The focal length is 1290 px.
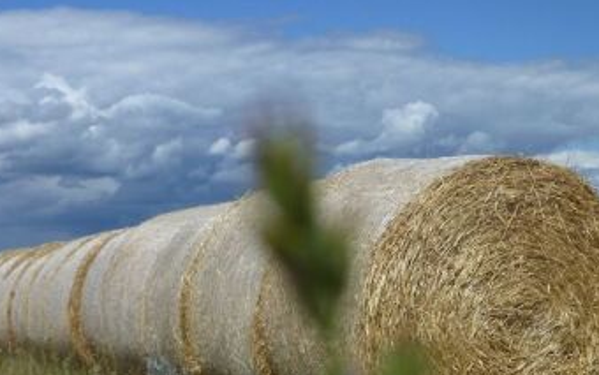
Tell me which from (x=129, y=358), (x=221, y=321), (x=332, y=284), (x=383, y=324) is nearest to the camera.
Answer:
(x=332, y=284)

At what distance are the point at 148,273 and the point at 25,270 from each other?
17.6 feet

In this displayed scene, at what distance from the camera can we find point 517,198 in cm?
744

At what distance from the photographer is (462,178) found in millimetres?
7149

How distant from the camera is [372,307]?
656 cm

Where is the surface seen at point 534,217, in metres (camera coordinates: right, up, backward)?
(1.38, -0.18, -7.52)

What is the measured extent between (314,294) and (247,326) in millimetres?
7055

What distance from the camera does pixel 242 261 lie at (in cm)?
771

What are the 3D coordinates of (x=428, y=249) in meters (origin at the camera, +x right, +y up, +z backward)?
(0.70, -0.33, -6.92)

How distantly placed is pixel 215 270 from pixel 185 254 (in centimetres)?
77

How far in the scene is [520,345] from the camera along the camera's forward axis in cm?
733

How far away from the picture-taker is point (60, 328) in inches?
471

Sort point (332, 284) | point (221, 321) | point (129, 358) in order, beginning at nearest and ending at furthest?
1. point (332, 284)
2. point (221, 321)
3. point (129, 358)

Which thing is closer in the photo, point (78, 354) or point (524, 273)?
point (524, 273)

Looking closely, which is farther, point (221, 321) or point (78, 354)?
point (78, 354)

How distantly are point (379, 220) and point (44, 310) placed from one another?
21.1ft

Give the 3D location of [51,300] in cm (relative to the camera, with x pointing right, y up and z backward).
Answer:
(-234, -107, -1234)

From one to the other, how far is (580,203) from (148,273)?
3.45 m

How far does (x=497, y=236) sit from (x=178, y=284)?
7.74ft

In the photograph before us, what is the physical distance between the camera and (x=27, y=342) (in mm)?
13452

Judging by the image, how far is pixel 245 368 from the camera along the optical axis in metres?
7.37

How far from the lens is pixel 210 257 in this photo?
8.35m

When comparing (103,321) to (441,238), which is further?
(103,321)
